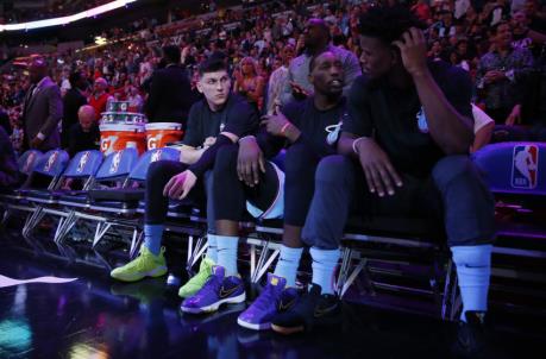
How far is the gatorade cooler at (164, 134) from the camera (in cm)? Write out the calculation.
Opposite edges: (145, 133), (183, 133)
Physical span ≈ 34.8 cm
Span in pixels = 183 - 145 = 38 px
Focal length ≈ 510 px
Depth = focal length * physical span / span in pixels = 510 * 34.8 / 38 = 467.1 cm
